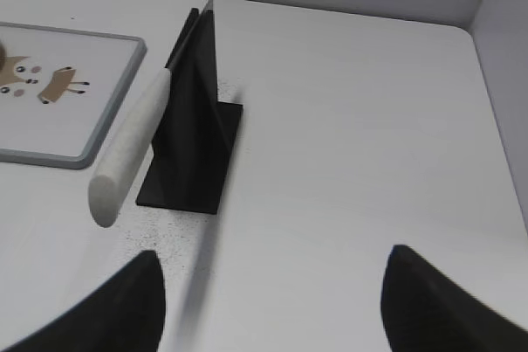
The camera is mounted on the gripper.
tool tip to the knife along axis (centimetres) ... 15.4
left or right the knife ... left
